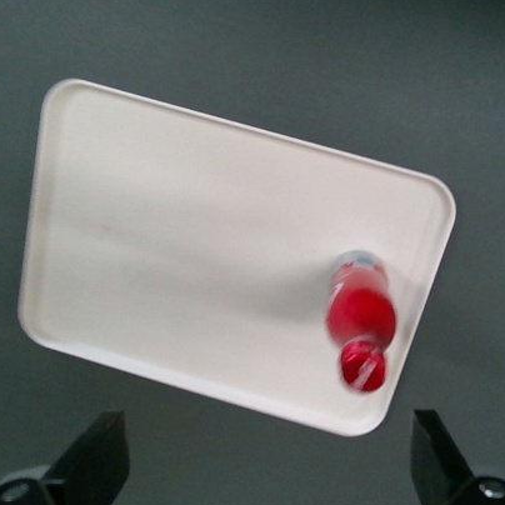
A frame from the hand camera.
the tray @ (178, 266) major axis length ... 39 centimeters
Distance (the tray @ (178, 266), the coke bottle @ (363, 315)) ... 21 centimeters
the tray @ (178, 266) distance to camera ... 46 centimeters
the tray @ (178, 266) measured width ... 27 centimeters
